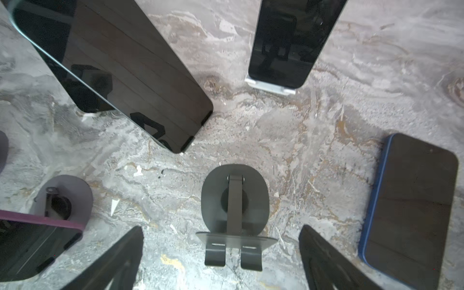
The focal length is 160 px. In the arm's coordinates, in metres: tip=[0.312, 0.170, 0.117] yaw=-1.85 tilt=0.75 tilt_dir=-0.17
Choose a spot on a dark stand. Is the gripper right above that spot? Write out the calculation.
Dark stand: pixel (235, 191)
Where the gripper would land: (226, 215)
Error right in the picture ≈ 0.009 m
Error up in the picture ≈ 0.022 m
Picture right, in the arm's axes = (cos(yaw), sin(yaw)) = (cos(-1.85), sin(-1.85)) = (-0.276, -0.961)
Picture up, in the arm's axes = (-sin(yaw), cos(yaw)) = (0.961, -0.276)
Move = error right * picture right + error up * picture up = 0.009 * (-0.276, -0.961) + 0.022 * (0.961, -0.276) = (0.019, -0.015) m
Goal = tip + move = (0.312, 0.170) + (0.019, -0.015) = (0.331, 0.155) m
Distance to move = sqrt(0.019^2 + (-0.015)^2) = 0.024 m
Lined up (within 0.02 m)? 0.024 >= 0.02, so no
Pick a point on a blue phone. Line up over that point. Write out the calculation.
Blue phone: pixel (409, 208)
Where the gripper would land: (226, 215)
Error right in the picture ≈ 0.199 m
Error up in the picture ≈ 0.005 m
Picture right, in the arm's axes = (cos(yaw), sin(yaw)) = (cos(-1.85), sin(-1.85)) = (-0.276, -0.961)
Picture up, in the arm's axes = (-sin(yaw), cos(yaw)) = (0.961, -0.276)
Move = error right * picture right + error up * picture up = 0.199 * (-0.276, -0.961) + 0.005 * (0.961, -0.276) = (-0.050, -0.193) m
Goal = tip + move = (0.312, 0.170) + (-0.050, -0.193) = (0.262, -0.023) m
Distance to move = sqrt((-0.050)^2 + (-0.193)^2) = 0.199 m
Lined up already (within 0.02 m)? 0.199 >= 0.02, so no
